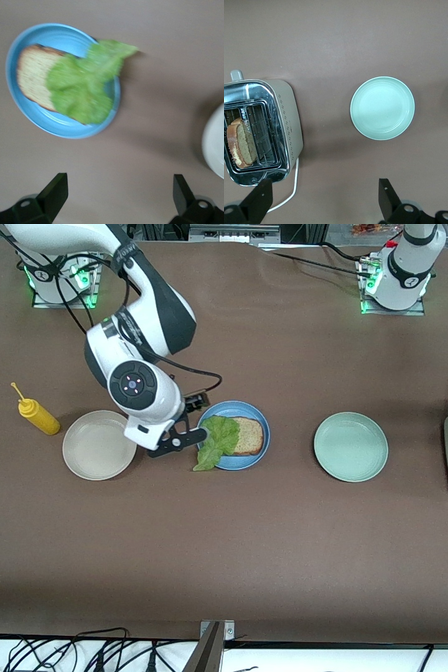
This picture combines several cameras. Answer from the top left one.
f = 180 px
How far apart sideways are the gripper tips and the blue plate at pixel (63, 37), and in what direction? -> Left: 10.3 centimetres.
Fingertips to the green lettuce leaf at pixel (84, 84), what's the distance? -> 16.0 centimetres.
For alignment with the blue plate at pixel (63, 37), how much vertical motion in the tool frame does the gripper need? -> Up: 16.7 centimetres.
